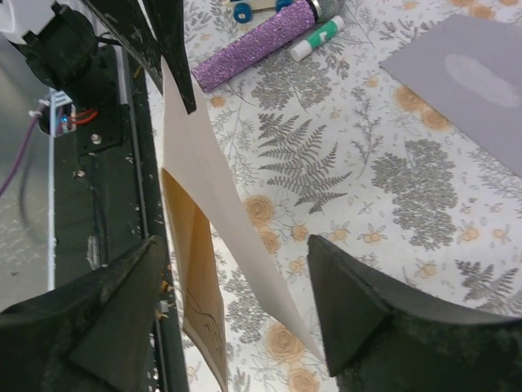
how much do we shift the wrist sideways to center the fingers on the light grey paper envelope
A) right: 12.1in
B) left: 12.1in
A)
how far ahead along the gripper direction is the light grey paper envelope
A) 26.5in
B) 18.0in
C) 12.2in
C)
